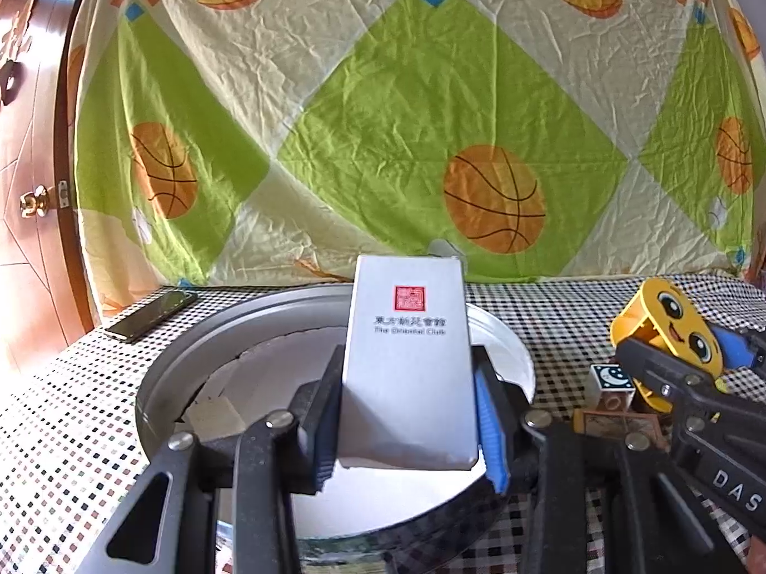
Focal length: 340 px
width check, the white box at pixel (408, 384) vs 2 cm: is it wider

Yes.

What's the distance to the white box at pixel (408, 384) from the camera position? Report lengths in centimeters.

9.7 cm.

